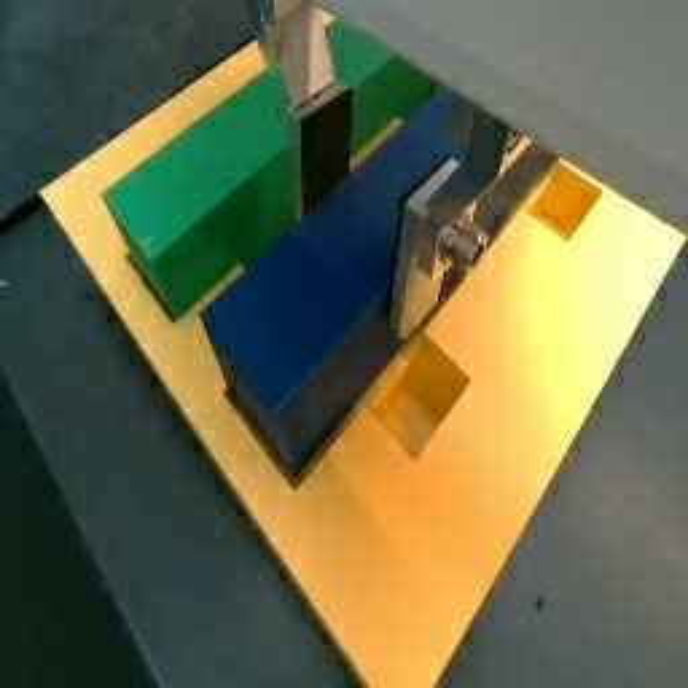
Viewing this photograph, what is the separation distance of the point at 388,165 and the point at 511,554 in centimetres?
13.1

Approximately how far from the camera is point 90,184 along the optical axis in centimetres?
20.4

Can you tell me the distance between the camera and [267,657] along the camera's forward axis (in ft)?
0.543

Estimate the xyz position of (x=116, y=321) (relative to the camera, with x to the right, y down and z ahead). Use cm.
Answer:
(-12.3, -1.1, 23.6)

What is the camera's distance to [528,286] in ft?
0.556

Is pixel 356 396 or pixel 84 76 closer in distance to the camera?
pixel 356 396

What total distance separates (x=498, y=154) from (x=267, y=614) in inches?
6.02

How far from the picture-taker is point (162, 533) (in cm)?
18.7

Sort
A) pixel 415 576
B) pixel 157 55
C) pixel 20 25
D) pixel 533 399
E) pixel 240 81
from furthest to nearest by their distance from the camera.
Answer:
pixel 157 55, pixel 20 25, pixel 240 81, pixel 533 399, pixel 415 576

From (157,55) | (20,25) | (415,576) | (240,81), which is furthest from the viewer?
(157,55)

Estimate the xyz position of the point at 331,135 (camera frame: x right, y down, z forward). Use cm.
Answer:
(-0.1, -5.2, 13.8)

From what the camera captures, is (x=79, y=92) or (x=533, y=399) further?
(x=79, y=92)

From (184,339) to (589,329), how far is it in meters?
0.157

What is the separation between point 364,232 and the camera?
13.7 centimetres

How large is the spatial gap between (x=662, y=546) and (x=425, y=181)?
0.165 metres

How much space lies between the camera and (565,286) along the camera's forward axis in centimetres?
16.9

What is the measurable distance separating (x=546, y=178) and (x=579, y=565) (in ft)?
0.430

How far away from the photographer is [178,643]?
0.553 ft

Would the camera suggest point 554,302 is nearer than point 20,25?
Yes

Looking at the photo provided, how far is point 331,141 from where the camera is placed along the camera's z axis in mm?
139

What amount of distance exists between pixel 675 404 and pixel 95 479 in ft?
0.922

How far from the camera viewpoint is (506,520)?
0.131 m

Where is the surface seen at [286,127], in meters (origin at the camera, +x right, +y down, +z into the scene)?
(-0.016, -0.053, 0.134)
